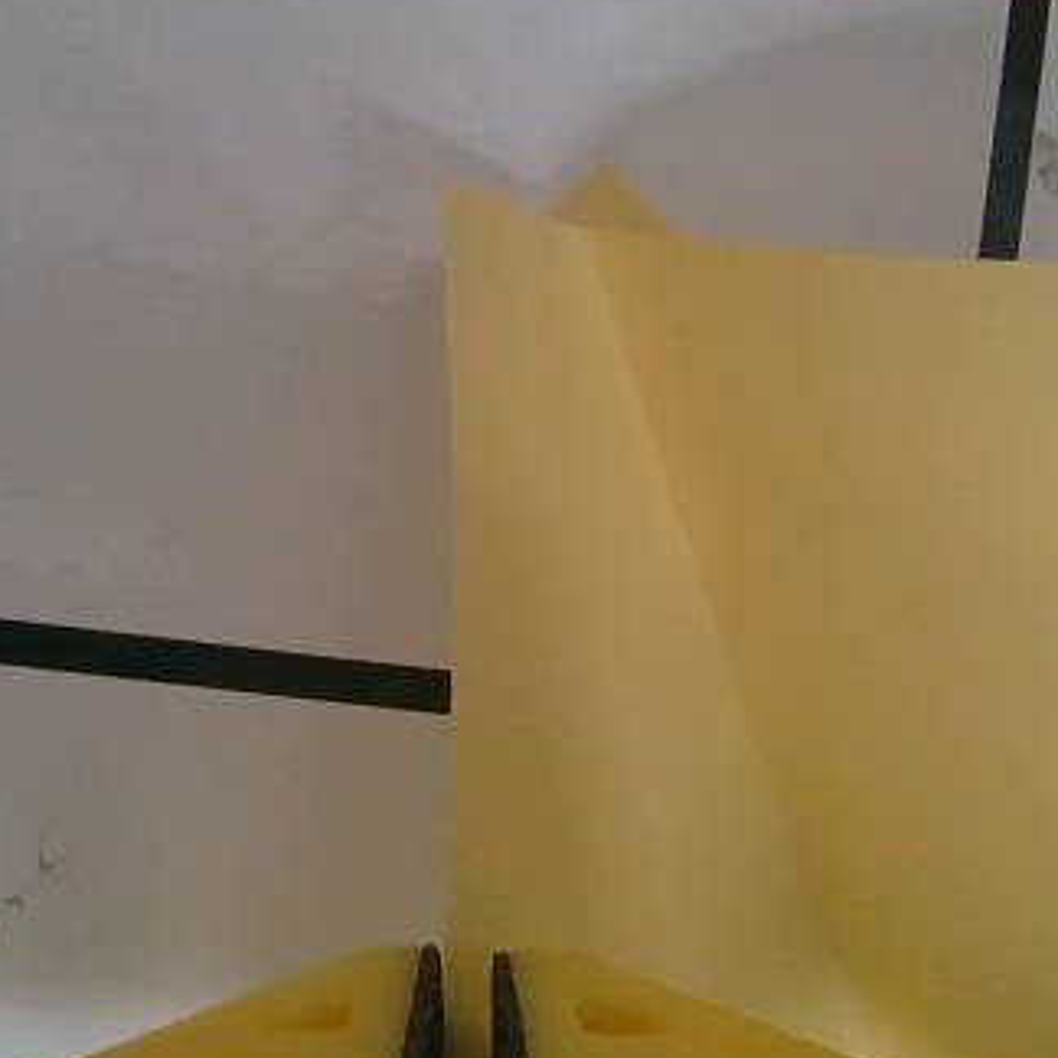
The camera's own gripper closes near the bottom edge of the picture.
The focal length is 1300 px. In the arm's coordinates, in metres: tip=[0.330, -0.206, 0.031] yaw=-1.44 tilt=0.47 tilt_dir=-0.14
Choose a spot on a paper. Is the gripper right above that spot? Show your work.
Paper: pixel (984, 651)
Where the gripper would land: (436, 917)
Offset right in the picture ≈ 0.051 m
Offset up in the picture ≈ 0.022 m
Picture right, in the arm's axes = (cos(yaw), sin(yaw)) = (cos(-1.44), sin(-1.44)) = (0.130, -0.991)
Picture up, in the arm's axes = (-sin(yaw), cos(yaw)) = (0.991, 0.130)
Move = offset right × picture right + offset up × picture up = 0.051 × (0.130, -0.991) + 0.022 × (0.991, 0.130) = (0.028, -0.048) m
Target = tip + move = (0.330, -0.206) + (0.028, -0.048) = (0.358, -0.254) m
Distance to move = √(0.028² + (-0.048)²) = 0.056 m
Lined up (within 0.02 m)? 0.056 ≥ 0.02, so no
